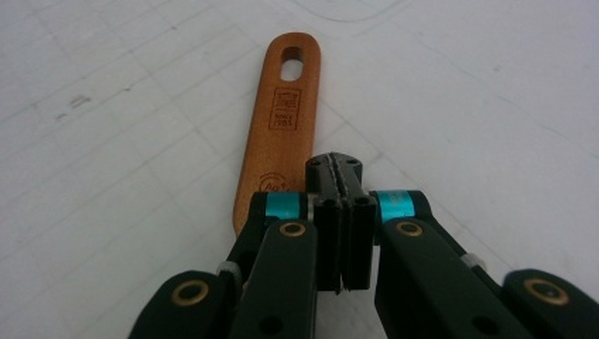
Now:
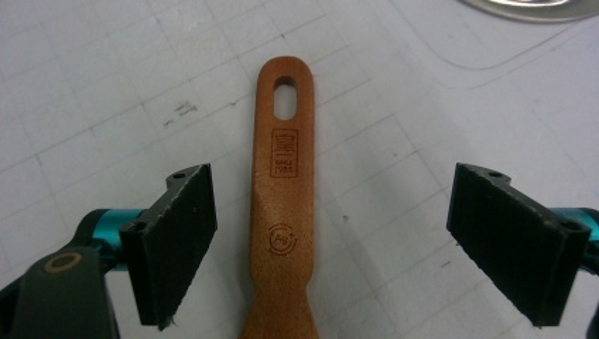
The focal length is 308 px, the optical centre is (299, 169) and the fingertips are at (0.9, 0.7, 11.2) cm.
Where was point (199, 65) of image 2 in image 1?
[94, 64]
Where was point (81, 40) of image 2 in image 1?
out of view
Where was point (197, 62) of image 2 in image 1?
[91, 62]
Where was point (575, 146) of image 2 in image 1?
[467, 61]
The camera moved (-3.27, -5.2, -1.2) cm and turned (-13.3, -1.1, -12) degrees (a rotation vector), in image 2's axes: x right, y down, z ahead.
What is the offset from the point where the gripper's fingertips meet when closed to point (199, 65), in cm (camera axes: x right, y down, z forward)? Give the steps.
Same point in image 1: (94, 64)
Lens distortion: small
Corrected for the turn = (94, 64) rotated by (13.3, 1.1, 12) degrees = (113, -69)
Shift in y = -69 − 65 = -134 px
Pixels from centre = -69 − 169 = -238 px
Depth = (focal length × move down − pixels from centre × move ahead) ÷ shift = (308 × (-5.2) − (-238) × (-1.2)) ÷ (-134) = (-1601.6 − 285.6) ÷ (-134) = -1887.2 ÷ (-134) = 14.1 cm
Right of the camera = (x − centre x) × depth ÷ focal length = (199 − 299) × 14.1 ÷ 308 = -4.6 cm
Down from the camera = (y − centre y) × depth ÷ focal length = (65 − 169) × 14.1 ÷ 308 = -4.8 cm
Offset = (right, down, depth) − fingertips = (-4.6, -4.8, 14.1) − (0.9, 0.7, 11.2) = (-5.5, -5.5, 2.9) cm
Between the fingers? no
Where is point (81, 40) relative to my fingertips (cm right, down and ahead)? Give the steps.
Same point in image 1: out of view, so can't triangulate
Estimated depth ≈ 14.0 cm
Right of the camera = (x − centre x) × depth ÷ focal length = (81 − 299) × 14.0 ÷ 308 = -9.9 cm
Down from the camera = (y − centre y) × depth ÷ focal length = (40 − 169) × 14.0 ÷ 308 = -5.9 cm
Offset = (right, down, depth) − fingertips = (-9.9, -5.9, 14.0) − (0.9, 0.7, 11.2) = (-10.8, -6.6, 2.8) cm
Between the fingers? no
